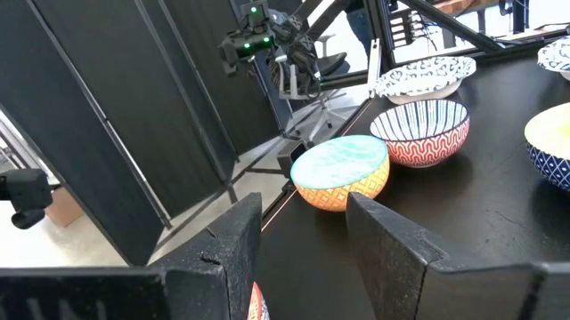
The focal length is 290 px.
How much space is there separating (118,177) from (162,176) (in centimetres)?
32.6

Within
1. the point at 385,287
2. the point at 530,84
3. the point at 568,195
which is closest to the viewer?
the point at 385,287

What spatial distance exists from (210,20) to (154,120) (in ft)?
3.33

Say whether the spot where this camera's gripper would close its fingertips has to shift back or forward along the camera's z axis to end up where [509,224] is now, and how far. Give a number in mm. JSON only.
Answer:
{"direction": "forward", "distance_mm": 128}

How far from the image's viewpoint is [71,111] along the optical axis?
1.67 meters

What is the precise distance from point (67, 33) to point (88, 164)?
2.622 feet

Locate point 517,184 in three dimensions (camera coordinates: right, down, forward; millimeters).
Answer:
(223, 24, 274)

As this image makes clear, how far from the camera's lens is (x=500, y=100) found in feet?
1.44

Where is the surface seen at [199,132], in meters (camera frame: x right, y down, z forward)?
(-0.654, -0.212, 2.237)

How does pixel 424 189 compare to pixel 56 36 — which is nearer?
pixel 424 189

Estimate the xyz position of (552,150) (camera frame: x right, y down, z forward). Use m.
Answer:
(0.253, -0.008, 0.270)

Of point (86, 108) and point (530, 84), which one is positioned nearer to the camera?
point (530, 84)

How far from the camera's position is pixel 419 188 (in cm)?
32.3

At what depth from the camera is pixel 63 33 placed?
1704 millimetres

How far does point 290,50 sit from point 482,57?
0.50 metres

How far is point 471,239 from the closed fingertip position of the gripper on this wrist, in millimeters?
198

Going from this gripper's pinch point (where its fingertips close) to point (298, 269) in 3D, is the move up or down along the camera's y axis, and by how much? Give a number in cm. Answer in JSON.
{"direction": "down", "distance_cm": 8.8}

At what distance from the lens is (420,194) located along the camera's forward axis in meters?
0.31

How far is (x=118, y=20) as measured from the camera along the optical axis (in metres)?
1.85

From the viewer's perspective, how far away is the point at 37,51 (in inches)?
61.83

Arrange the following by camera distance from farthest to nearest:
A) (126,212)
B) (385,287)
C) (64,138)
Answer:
1. (126,212)
2. (64,138)
3. (385,287)

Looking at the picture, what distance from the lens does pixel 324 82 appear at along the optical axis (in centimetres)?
92.8

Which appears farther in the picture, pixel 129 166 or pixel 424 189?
pixel 129 166

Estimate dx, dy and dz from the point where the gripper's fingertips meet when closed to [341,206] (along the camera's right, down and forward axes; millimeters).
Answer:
(53, 35, 215)

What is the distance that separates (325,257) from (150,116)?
206.4 cm

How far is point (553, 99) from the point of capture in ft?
1.30

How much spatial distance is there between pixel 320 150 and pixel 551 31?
0.60 m
